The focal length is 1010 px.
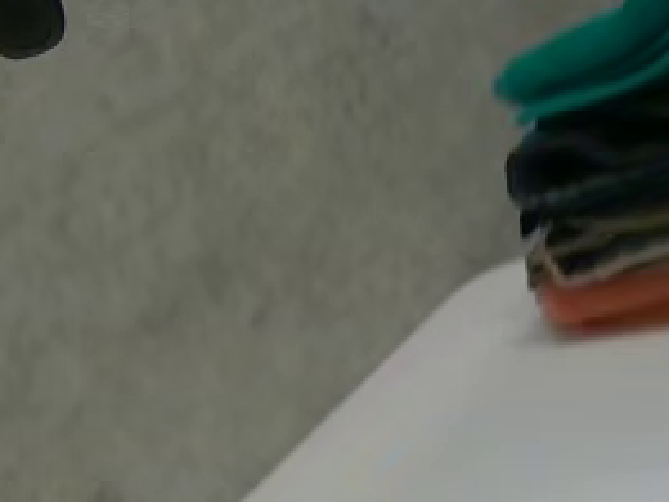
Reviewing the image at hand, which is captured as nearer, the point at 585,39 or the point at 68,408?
the point at 585,39

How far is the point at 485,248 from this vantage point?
1.048 m

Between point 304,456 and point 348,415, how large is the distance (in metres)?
0.054

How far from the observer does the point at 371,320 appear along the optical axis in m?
0.940

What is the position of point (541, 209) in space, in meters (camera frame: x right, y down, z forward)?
(0.133, -0.026, 0.641)

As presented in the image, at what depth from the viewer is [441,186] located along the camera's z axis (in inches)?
40.59

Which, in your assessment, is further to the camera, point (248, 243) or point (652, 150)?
point (248, 243)

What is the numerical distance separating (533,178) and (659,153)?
3.54 inches

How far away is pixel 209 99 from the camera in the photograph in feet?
2.908

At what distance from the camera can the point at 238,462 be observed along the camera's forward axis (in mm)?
824

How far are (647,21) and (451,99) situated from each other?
0.496 meters

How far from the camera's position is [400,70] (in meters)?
1.031

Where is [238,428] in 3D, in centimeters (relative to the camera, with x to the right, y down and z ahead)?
(-7.8, 14.6, 83.3)

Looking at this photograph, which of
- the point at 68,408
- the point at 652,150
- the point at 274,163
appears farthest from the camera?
the point at 274,163

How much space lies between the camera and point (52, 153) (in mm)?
791

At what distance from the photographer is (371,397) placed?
33.53 inches

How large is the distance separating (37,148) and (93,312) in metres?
0.131

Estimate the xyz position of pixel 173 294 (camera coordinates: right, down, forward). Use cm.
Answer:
(-12.8, 3.6, 82.5)

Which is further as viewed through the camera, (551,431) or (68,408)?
(68,408)

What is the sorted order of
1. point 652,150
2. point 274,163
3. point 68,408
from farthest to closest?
point 274,163 > point 68,408 > point 652,150

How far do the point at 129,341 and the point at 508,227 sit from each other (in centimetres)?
45.5

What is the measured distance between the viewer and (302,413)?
0.872 m

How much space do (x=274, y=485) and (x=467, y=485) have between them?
24.4 centimetres
